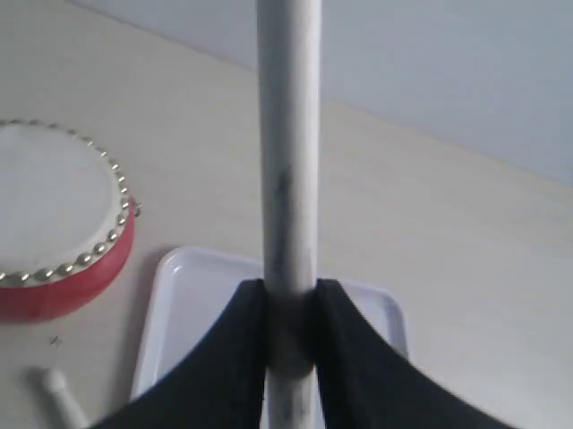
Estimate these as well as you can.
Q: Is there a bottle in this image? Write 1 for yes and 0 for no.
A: 0
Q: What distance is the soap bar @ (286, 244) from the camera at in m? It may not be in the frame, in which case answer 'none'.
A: none
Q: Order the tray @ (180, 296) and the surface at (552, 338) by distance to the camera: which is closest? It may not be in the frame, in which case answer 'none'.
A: the tray @ (180, 296)
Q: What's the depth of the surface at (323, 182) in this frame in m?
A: 0.525m
